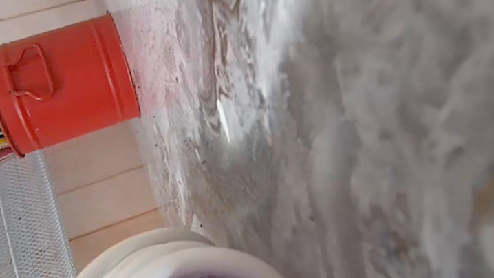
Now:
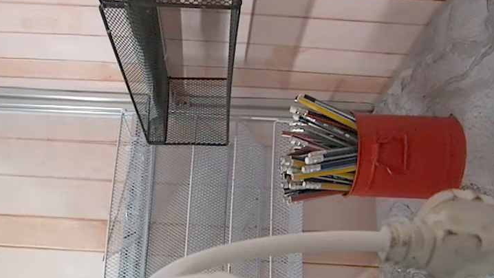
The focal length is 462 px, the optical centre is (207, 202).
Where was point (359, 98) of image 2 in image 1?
hidden
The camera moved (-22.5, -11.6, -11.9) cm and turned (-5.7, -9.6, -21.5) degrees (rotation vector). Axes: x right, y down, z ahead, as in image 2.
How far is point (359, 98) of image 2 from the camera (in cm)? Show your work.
In image 1: hidden, so can't triangulate
Depth ≈ 81.6 cm
